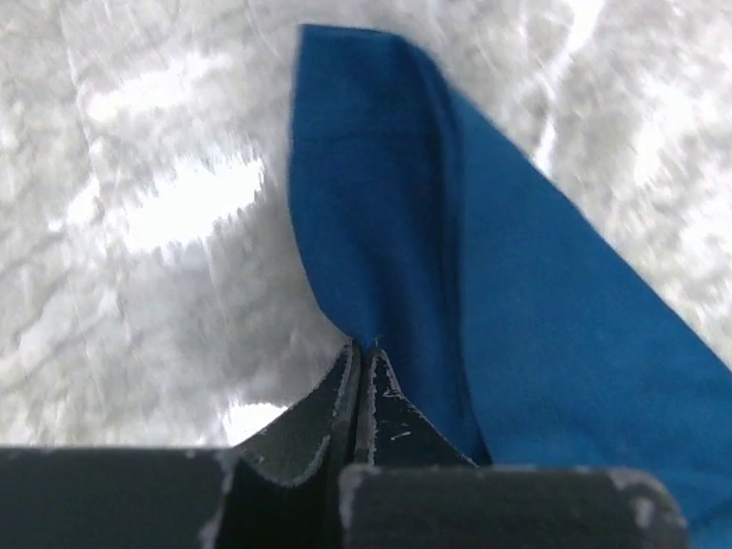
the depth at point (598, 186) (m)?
0.154 m, roughly.

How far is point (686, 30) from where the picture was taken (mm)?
About 147 mm.

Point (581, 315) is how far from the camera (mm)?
Depth: 159 mm.

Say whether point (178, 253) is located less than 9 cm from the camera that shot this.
Nope

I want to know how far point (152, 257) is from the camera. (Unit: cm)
Maybe 14.6 cm.

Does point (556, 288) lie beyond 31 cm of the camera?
Nope

